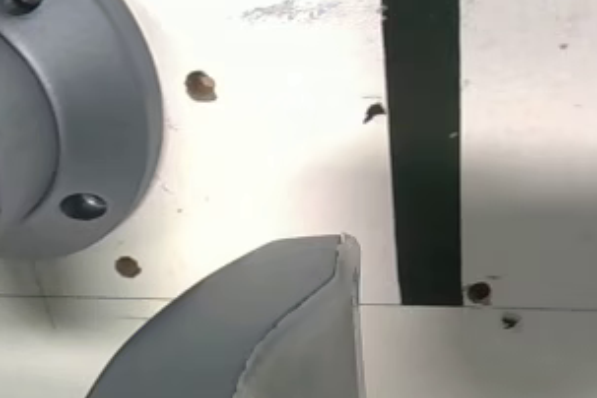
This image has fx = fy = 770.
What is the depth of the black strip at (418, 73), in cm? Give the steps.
Physical span ≈ 1.9 cm
Endpoints: (387, 75), (460, 71)
Span in pixels = √((460 − 387)² + (75 − 71)²) = 73 px
Depth = focal length × physical span / span in pixels = 770 × 1.9 / 73 = 20.0 cm
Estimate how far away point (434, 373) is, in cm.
26.3
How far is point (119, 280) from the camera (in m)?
0.261
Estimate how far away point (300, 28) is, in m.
0.203
